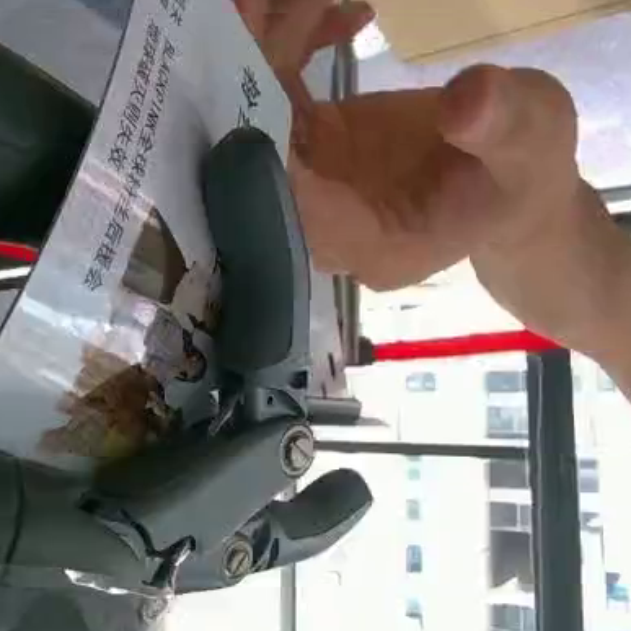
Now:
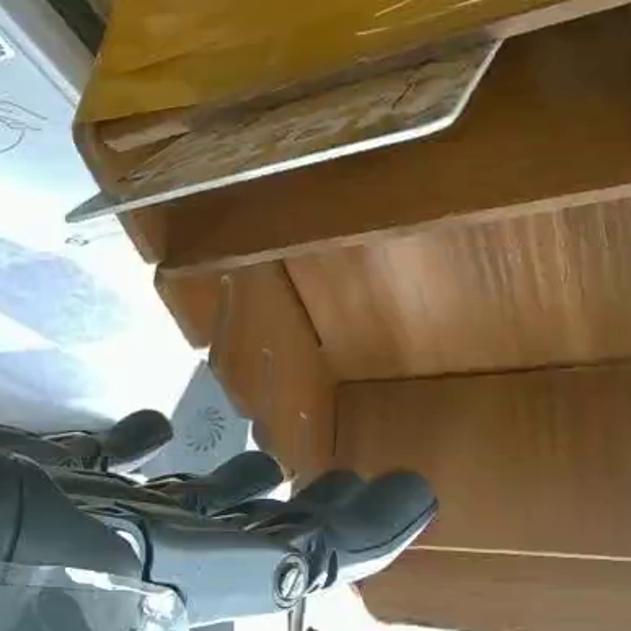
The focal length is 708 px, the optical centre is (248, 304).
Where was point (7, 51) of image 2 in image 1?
out of view
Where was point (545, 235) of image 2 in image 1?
out of view
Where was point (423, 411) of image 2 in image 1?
out of view
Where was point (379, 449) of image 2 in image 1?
out of view
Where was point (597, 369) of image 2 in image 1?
out of view
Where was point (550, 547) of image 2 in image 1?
out of view
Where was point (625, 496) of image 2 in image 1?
out of view
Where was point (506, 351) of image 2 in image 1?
out of view
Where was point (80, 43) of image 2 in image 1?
out of view
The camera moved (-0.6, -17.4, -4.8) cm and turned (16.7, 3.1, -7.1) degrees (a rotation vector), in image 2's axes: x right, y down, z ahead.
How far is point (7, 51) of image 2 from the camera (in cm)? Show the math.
In image 1: out of view, so can't triangulate
Depth ≈ 17.2 cm
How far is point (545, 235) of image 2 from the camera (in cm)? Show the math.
In image 1: out of view, so can't triangulate
Depth ≈ 17.2 cm
